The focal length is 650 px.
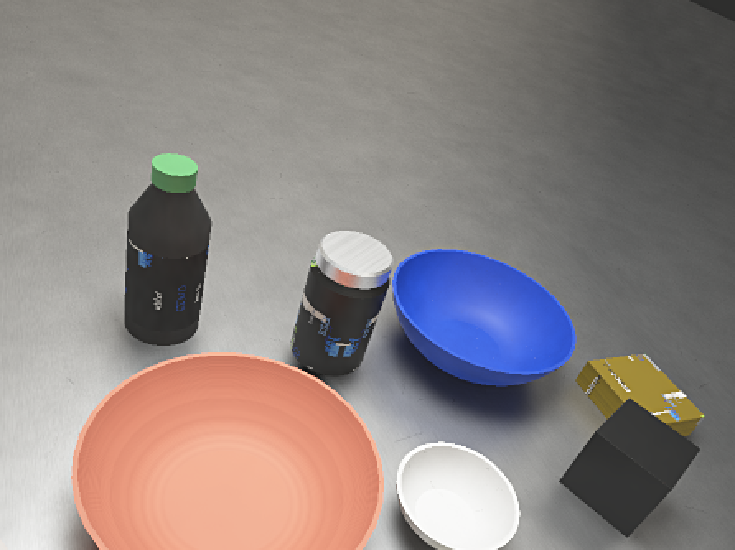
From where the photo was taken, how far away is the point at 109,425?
386mm

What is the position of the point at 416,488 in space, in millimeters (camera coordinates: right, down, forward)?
(34, 149, 443)

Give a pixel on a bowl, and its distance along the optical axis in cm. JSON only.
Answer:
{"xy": [228, 480], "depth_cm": 41.2}

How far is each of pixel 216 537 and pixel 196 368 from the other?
0.114m

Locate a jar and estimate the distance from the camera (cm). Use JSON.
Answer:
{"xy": [341, 302], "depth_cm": 47.0}

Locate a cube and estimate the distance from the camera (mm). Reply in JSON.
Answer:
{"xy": [628, 466], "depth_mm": 449}

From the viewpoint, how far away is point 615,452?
453 mm

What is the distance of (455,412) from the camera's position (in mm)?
525

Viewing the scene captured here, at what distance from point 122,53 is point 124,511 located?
0.751 meters

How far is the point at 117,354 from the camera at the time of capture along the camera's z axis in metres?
0.480

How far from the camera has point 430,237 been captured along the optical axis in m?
0.743

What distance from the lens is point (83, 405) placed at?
0.435m

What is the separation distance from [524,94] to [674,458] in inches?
37.58

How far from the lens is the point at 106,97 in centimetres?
81.1

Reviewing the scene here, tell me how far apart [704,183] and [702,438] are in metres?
0.695

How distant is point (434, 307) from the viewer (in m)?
0.621

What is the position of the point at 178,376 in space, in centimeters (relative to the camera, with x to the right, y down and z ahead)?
(-12.7, 6.8, 43.0)
